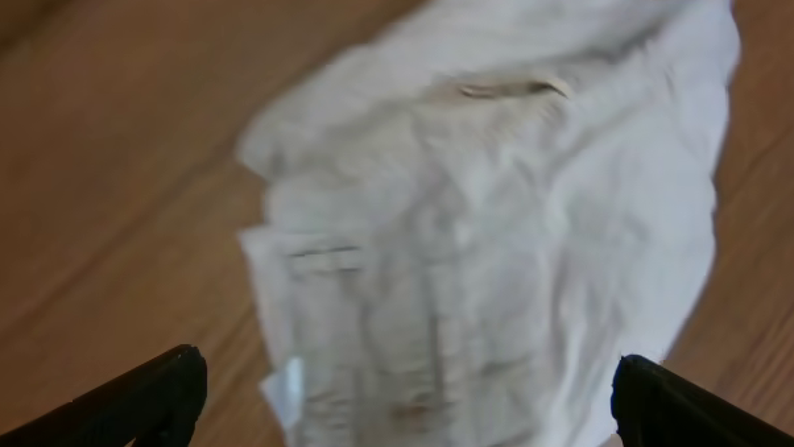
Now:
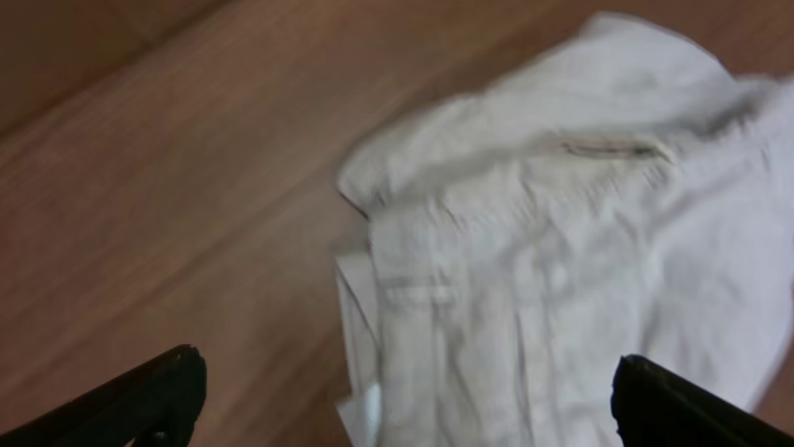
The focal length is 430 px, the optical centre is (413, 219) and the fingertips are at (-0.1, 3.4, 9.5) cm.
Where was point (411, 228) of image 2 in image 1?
[308, 195]
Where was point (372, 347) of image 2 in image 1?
[289, 321]
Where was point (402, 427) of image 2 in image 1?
[321, 397]
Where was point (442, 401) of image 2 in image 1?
[359, 369]
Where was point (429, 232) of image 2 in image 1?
[327, 198]
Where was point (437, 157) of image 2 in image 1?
[334, 116]
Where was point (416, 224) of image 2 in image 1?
[313, 191]
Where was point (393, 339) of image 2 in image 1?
[304, 311]
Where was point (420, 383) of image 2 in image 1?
[335, 352]
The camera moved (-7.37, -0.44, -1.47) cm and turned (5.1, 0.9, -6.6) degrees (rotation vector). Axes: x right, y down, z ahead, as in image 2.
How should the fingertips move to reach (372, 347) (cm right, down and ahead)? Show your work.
In image 1: (289, 321)
Lens distortion: small
With the camera's turn undone = (289, 321) rotated by (-5.1, -0.9, 6.6) degrees = (265, 347)
Shift in x = 265 - 372 = -107 px
Pixels from centre = 265 - 413 = -148 px
Depth = (focal length * move right - pixels from centre * move ahead) / shift = (430 * (-7.37) - (-148) * (-1.47)) / (-107) = (-3169.1 - 217.56) / (-107) = -3386.66 / (-107) = 31.7 cm
Right of the camera = (x - centre x) * depth / focal length = (372 - 413) * 31.7 / 430 = -3.0 cm
Down from the camera = (y - centre y) * depth / focal length = (347 - 219) * 31.7 / 430 = 9.4 cm
From the fingertips = (right, down, depth) - fingertips = (-3.0, 9.4, 31.7) - (-0.1, 3.4, 9.5) = (-2.9, 6.0, 22.2) cm
Between the fingers? no
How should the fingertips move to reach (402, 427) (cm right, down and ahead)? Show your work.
In image 1: (321, 397)
Lens distortion: small
With the camera's turn undone = (321, 397) rotated by (-5.1, -0.9, 6.6) degrees = (287, 431)
Shift in x = 287 - 402 = -115 px
Pixels from centre = 287 - 413 = -126 px
Depth = (focal length * move right - pixels from centre * move ahead) / shift = (430 * (-7.37) - (-126) * (-1.47)) / (-115) = (-3169.1 - 185.22) / (-115) = -3354.32 / (-115) = 29.2 cm
Right of the camera: about -0.7 cm
Down from the camera: about 14.3 cm
From the fingertips = (right, down, depth) - fingertips = (-0.7, 14.3, 29.2) - (-0.1, 3.4, 9.5) = (-0.6, 10.9, 19.7) cm
Between the fingers? no
